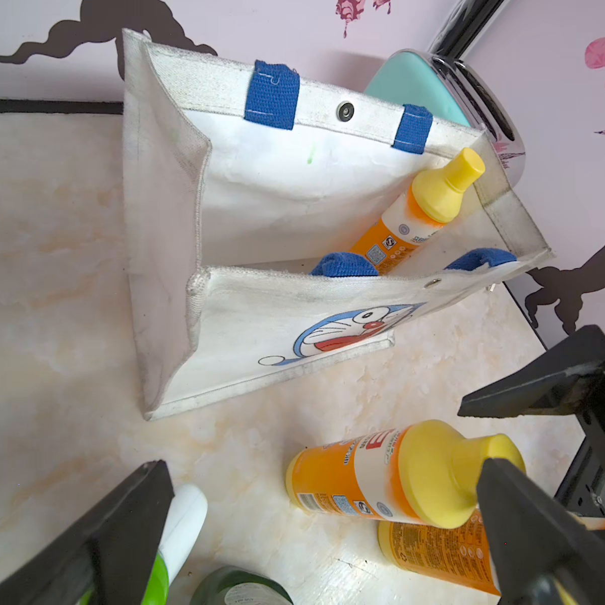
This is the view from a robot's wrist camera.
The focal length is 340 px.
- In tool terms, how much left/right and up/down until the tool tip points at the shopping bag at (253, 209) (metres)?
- 0.064 meters left and 0.007 meters up.
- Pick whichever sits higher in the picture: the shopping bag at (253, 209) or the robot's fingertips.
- In the picture, the shopping bag at (253, 209) appears higher than the robot's fingertips.
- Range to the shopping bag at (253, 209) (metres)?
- The shopping bag at (253, 209) sits about 0.320 meters away.
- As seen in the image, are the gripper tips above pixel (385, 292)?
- No.
